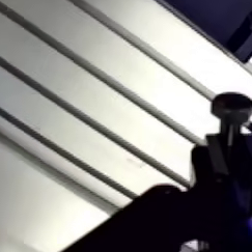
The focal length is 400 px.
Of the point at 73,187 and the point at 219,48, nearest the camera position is the point at 219,48.
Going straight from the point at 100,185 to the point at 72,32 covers 180 millimeters.
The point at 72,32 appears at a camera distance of 395 millimeters.
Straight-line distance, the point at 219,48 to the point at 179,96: 67 millimeters.
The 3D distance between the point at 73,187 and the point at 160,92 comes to 151 millimeters.
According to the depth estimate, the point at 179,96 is 419 millimeters from the camera.
